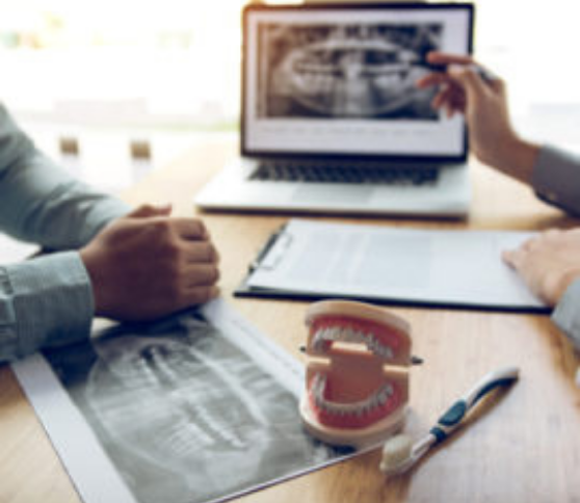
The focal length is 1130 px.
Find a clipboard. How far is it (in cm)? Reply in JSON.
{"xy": [384, 297], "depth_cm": 108.4}
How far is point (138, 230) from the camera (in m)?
1.093
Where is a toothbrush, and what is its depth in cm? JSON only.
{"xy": [444, 425], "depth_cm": 88.6}
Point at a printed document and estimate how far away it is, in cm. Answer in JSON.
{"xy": [394, 265], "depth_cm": 115.8}
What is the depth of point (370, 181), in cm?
143.9
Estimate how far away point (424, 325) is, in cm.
104.5
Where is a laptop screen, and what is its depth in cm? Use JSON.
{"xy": [348, 80], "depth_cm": 150.5}
